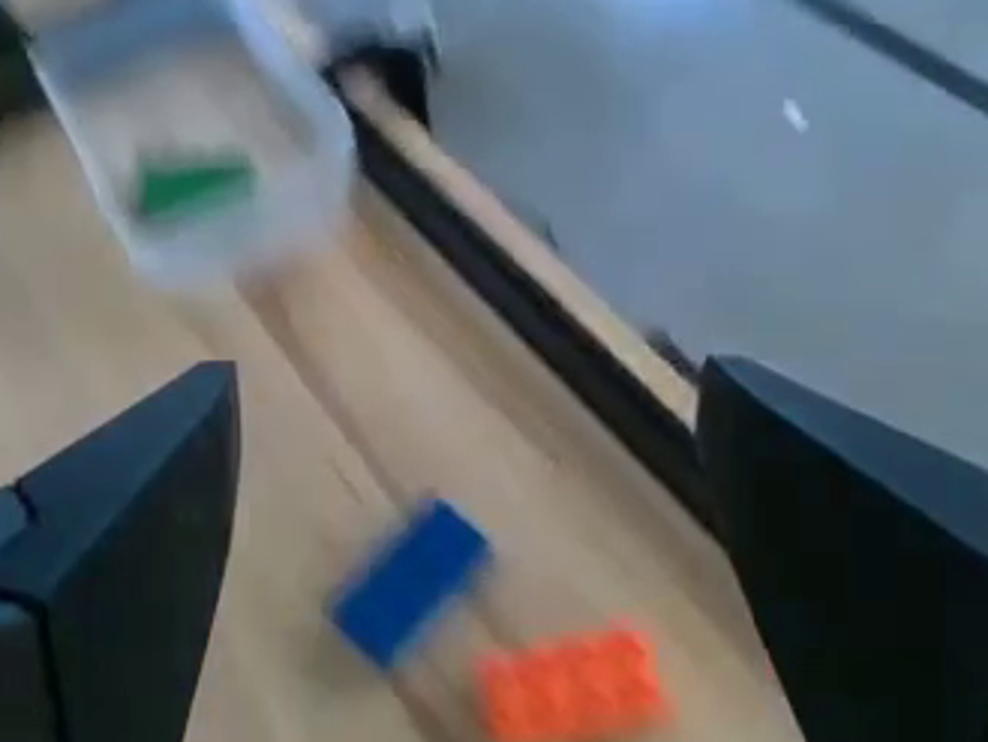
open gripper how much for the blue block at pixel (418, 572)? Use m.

0.031 metres

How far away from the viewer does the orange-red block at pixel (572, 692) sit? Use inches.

13.7 inches

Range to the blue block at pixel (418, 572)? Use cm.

38.3 centimetres

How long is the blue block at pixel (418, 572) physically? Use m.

0.063 metres

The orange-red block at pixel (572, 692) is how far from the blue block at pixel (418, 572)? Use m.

0.071 metres

